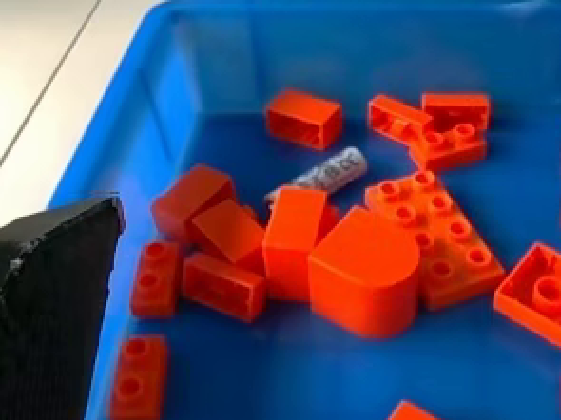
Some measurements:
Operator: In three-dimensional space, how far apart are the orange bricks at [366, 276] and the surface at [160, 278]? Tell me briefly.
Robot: Approximately 3.1 inches.
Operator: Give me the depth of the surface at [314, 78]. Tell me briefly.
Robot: 13.6 inches, roughly.
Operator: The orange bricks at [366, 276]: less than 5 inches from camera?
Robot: No
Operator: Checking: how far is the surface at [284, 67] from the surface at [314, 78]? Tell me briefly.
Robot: About 0.6 inches.
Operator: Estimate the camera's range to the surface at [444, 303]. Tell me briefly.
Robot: Maybe 10.5 inches.
